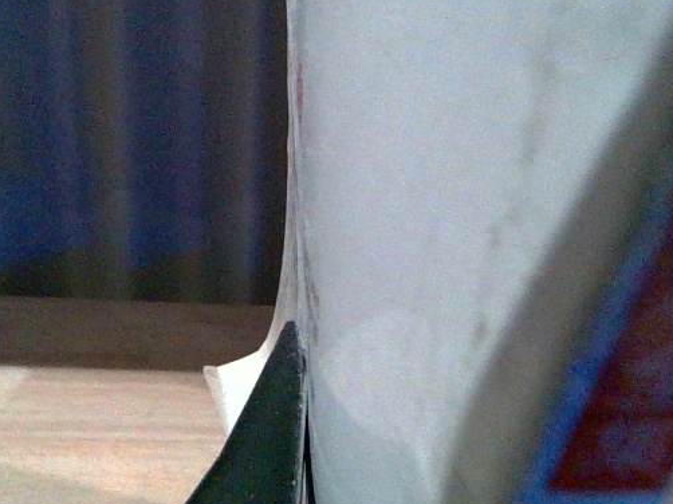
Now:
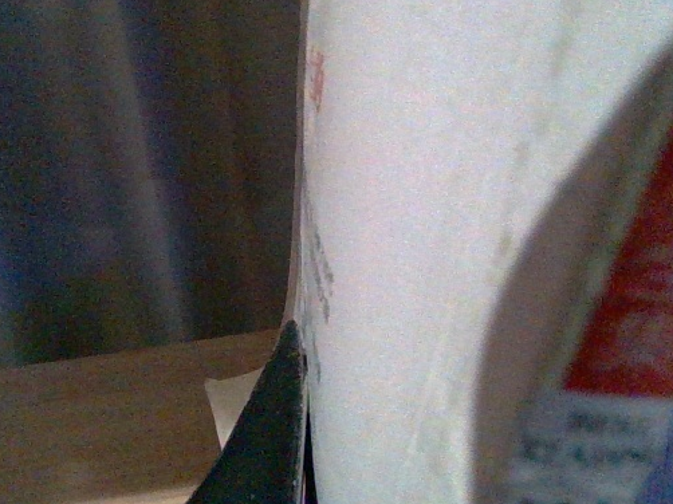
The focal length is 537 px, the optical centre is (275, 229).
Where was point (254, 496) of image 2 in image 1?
on the gripper
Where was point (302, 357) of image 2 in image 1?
on the gripper
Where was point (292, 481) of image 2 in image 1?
on the gripper
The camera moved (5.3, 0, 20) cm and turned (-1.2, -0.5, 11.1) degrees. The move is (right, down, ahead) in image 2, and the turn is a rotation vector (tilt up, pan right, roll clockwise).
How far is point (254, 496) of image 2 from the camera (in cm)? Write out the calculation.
Match in image 1: it moves with the camera, so can't triangulate
Depth ~ 6.2 cm
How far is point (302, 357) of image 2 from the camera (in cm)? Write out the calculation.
Match in image 1: it moves with the camera, so can't triangulate
Depth ~ 8.0 cm
